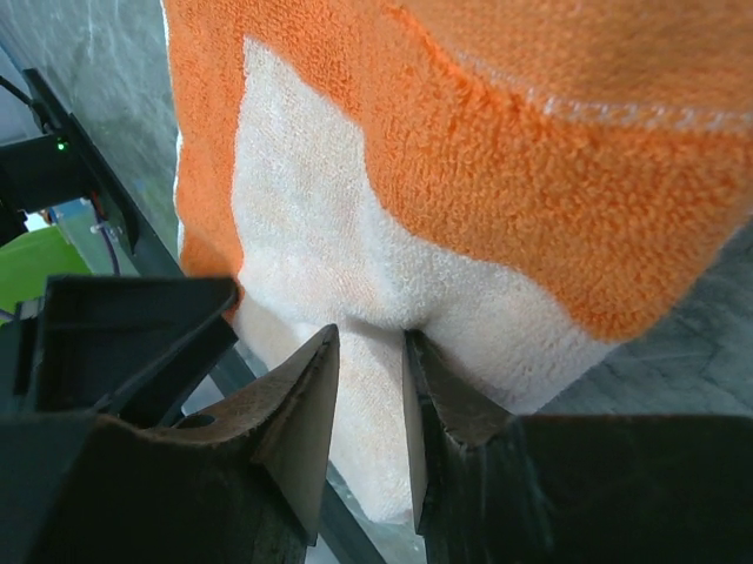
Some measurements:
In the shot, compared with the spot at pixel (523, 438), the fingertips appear higher.
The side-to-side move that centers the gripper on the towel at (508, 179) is 1.1 in right.
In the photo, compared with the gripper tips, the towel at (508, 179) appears higher.
